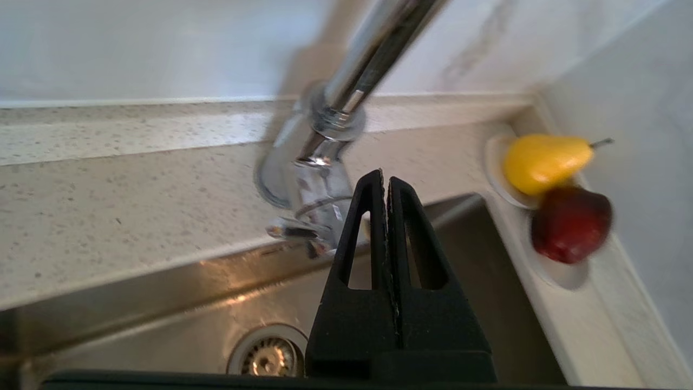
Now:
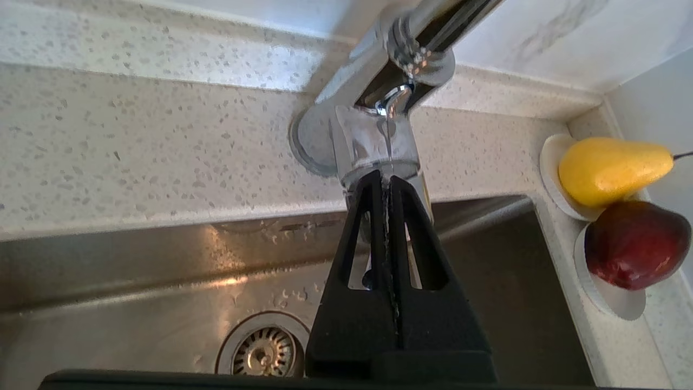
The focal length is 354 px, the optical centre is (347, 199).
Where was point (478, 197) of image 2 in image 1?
[429, 203]
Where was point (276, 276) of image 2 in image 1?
[270, 291]
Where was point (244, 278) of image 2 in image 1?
[241, 297]
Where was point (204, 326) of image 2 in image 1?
[211, 344]
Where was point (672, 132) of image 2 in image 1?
[594, 122]
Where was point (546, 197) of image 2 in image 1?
[493, 193]
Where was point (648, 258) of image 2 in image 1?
[580, 236]
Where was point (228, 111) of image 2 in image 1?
[202, 168]
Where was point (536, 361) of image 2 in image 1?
[505, 335]
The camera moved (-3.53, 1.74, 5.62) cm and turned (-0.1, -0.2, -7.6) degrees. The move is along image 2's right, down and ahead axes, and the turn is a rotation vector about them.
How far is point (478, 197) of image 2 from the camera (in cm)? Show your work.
Same point in image 1: (429, 203)
Lens distortion: small
Without the rotation = (429, 203) rotated by (0.1, 0.2, 7.6) degrees = (429, 213)
Disparity in x = 429 - 478 = -49 px
Pixels from centre = 429 - 347 = 82 px
Depth = (focal length · move right - pixels from centre · move ahead) / disparity = (354 · (-3.53) - 82 · 5.62) / (-49) = (-1249.62 - 460.84) / (-49) = -1710.46 / (-49) = 34.9 cm
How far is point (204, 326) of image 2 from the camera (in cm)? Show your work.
Same point in image 1: (211, 344)
Lens distortion: small
Without the rotation = (211, 344) rotated by (0.1, 0.2, 7.6) degrees = (195, 324)
Disparity in x = 195 - 204 = -9 px, too small to triangulate
Depth by eye ≈ 37.9 cm
